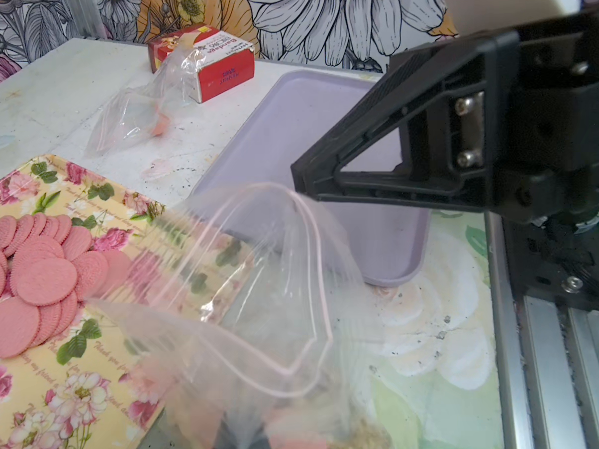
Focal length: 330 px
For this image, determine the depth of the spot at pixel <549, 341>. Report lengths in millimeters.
273 millimeters.
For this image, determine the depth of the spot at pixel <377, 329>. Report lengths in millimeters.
264 millimeters.
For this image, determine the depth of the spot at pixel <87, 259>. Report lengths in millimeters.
263 millimeters.
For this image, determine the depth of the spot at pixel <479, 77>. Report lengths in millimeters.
144 millimeters.
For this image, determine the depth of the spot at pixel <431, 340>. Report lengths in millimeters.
263 millimeters.
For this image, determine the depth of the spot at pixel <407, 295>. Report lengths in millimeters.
287 millimeters.
